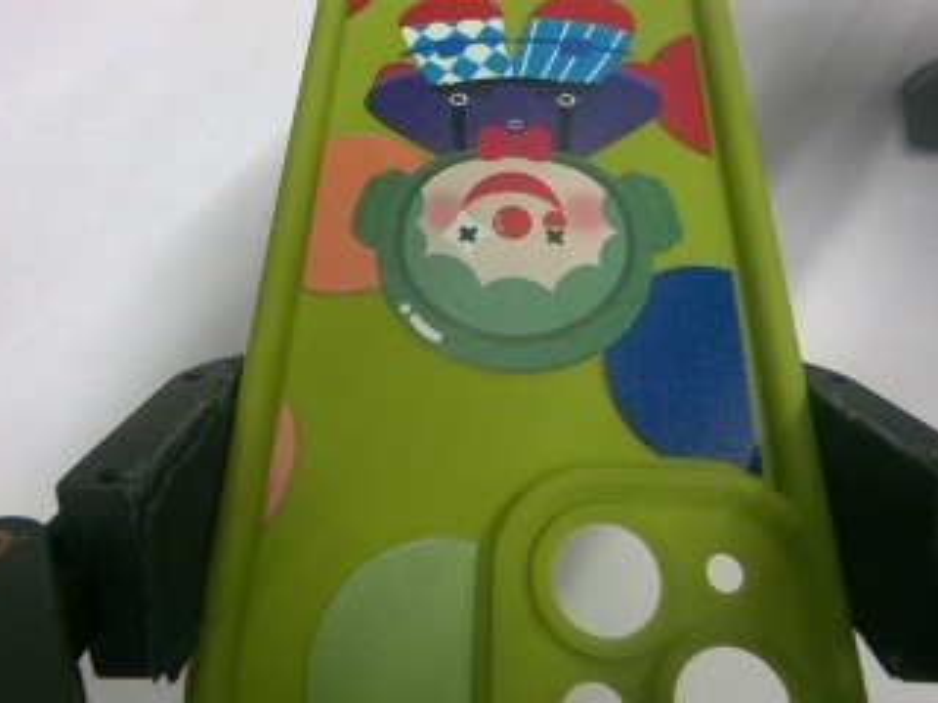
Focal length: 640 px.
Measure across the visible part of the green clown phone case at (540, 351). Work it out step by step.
True size: about 6.7 cm
Edge pixels: (250, 351), (795, 351)
Size in the image = 795 - 250 = 545 px
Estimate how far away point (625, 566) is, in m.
0.157
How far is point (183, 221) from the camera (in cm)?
18.8
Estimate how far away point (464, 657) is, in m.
0.065
